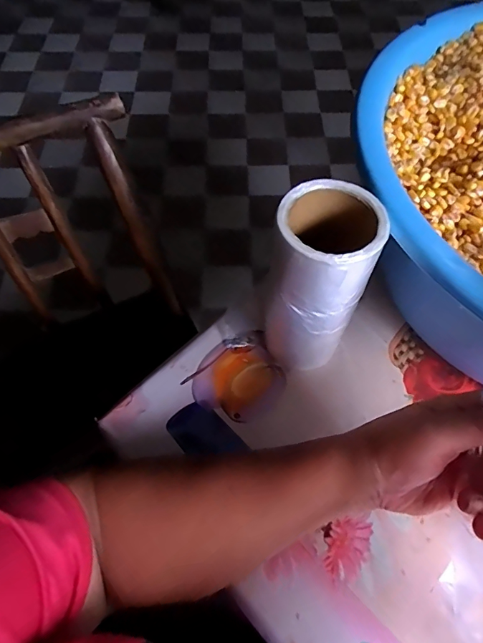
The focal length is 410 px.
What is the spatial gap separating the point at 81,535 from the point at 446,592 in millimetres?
273

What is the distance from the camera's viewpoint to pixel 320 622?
12.18 inches

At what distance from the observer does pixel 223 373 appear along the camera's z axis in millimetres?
408

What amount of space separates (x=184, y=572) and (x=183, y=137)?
1.416m

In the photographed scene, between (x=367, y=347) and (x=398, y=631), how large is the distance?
0.236m

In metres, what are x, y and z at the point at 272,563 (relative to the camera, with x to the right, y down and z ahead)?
(0.025, 0.191, 0.327)

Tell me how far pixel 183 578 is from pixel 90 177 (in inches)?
47.93

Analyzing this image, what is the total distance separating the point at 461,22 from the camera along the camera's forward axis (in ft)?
1.385

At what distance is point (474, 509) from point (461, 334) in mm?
170

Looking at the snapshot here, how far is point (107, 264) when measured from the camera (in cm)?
126.4

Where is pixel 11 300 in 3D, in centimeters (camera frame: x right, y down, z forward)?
(-58.5, -5.4, 105.2)

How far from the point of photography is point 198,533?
277 millimetres

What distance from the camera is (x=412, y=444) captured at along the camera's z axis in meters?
0.266

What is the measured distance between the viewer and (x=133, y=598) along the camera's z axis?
27.3 cm

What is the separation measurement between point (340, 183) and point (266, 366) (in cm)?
19.0

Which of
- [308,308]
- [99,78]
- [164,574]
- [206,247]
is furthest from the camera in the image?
[99,78]

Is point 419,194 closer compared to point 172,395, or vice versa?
point 419,194

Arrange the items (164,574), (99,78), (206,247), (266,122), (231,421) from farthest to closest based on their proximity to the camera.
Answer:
1. (99,78)
2. (266,122)
3. (206,247)
4. (231,421)
5. (164,574)

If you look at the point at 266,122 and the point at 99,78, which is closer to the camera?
the point at 266,122

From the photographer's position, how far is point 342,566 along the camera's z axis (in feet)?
1.070

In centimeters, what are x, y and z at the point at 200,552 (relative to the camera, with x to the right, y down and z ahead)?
(-2.7, 15.4, 27.5)

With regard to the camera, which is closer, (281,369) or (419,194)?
(419,194)

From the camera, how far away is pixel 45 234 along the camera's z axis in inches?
24.05
